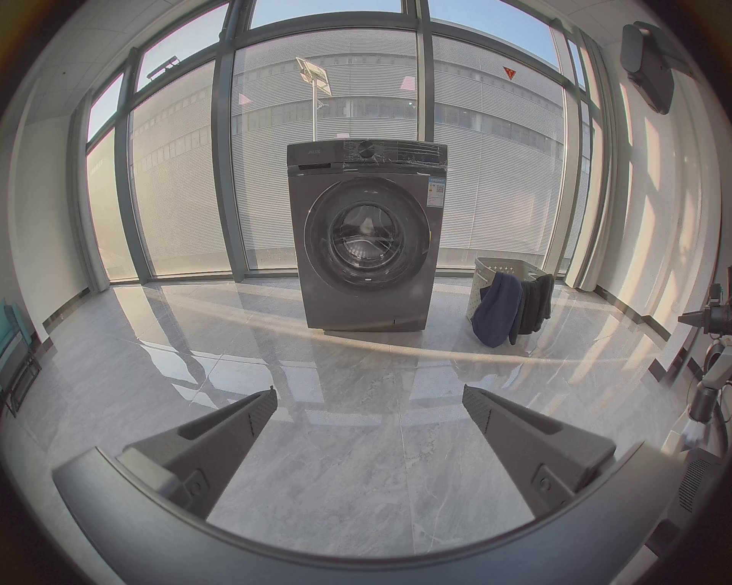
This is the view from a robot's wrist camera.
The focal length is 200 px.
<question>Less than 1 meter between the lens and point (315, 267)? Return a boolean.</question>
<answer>True</answer>
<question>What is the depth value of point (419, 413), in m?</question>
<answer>About 0.596 meters.</answer>
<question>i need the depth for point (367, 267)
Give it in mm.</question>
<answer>About 822 millimeters.</answer>
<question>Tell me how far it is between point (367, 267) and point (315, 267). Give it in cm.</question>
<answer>About 21.8 centimeters.</answer>
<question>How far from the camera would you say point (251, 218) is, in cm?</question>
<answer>About 141.9 centimeters.</answer>
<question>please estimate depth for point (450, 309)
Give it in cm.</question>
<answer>About 116.4 centimeters.</answer>
